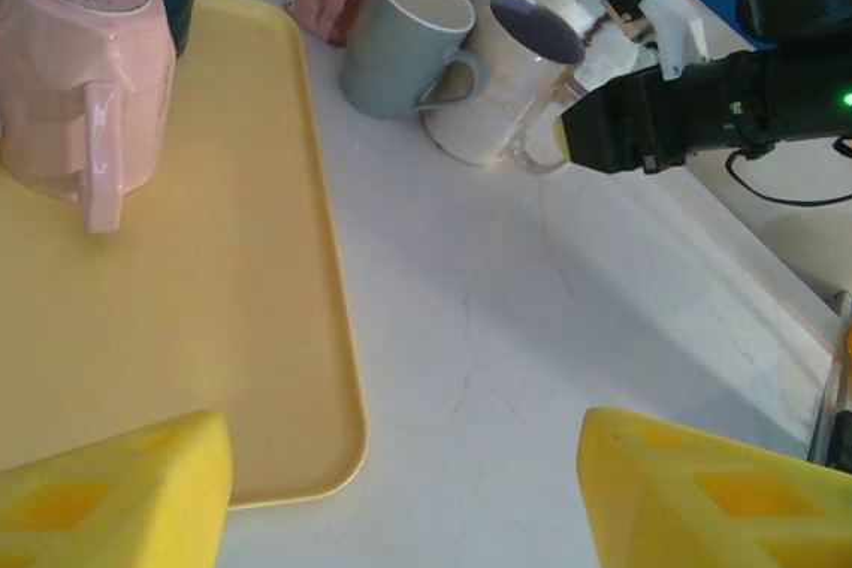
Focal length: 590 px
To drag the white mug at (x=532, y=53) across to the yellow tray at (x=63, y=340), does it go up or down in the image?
down
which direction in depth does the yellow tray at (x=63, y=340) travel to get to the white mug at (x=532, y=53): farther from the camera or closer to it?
farther
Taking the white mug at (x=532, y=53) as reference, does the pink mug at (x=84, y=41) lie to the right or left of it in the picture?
left
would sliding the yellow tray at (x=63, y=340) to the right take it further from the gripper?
no
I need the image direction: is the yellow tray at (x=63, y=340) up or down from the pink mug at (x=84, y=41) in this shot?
down
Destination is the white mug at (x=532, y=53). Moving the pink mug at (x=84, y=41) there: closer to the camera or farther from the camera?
farther
